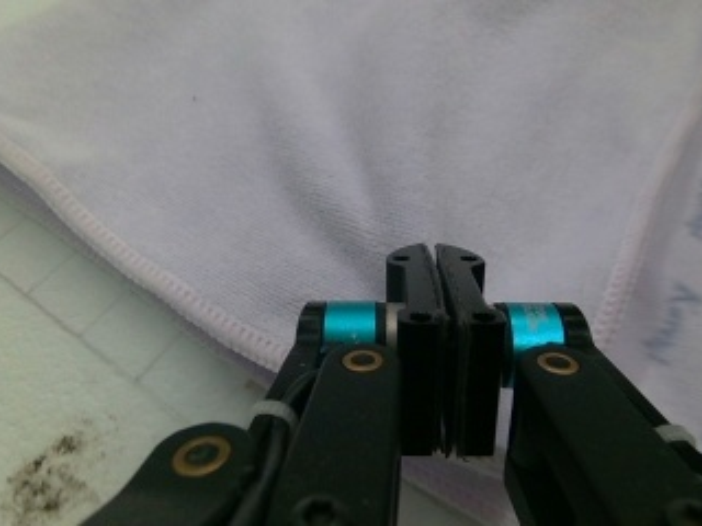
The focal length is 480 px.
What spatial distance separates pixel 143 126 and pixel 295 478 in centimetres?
15.5

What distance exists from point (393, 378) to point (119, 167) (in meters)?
0.133

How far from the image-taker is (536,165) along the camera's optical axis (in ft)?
0.551

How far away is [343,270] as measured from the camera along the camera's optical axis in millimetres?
138

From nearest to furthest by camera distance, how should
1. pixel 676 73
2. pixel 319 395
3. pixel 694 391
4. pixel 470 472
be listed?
1. pixel 319 395
2. pixel 470 472
3. pixel 694 391
4. pixel 676 73

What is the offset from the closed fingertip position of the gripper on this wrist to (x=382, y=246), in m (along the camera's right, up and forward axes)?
(-0.008, 0.012, 0.030)

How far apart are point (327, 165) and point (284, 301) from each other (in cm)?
5.5

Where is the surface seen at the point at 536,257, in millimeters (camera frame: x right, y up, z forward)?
(59, 2, 148)

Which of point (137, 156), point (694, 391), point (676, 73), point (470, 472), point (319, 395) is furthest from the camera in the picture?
point (676, 73)

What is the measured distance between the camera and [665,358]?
13.4cm

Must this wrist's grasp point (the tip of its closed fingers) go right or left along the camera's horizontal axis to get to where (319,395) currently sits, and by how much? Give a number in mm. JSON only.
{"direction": "left", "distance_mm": 22}

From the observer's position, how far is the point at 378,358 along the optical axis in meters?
0.073

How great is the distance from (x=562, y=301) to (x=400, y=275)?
0.198 feet

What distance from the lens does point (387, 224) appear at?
14.8 cm

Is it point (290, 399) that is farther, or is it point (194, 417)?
point (194, 417)

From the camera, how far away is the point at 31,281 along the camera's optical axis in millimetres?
153

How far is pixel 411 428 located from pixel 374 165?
0.102 m

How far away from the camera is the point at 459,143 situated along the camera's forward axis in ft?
0.562

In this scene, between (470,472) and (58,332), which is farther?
(58,332)

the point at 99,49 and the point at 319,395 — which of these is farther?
the point at 99,49

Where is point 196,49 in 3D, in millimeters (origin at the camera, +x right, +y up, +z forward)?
(-59, 83, 188)

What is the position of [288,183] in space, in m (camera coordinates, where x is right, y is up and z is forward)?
(-0.020, 0.026, 0.159)

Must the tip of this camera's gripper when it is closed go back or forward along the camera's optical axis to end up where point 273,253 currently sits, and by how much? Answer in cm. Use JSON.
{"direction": "forward", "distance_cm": 2.8}

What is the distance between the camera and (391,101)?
17.7cm

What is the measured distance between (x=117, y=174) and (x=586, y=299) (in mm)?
150

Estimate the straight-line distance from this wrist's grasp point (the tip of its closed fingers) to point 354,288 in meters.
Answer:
0.028

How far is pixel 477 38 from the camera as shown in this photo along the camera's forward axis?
19.4 centimetres
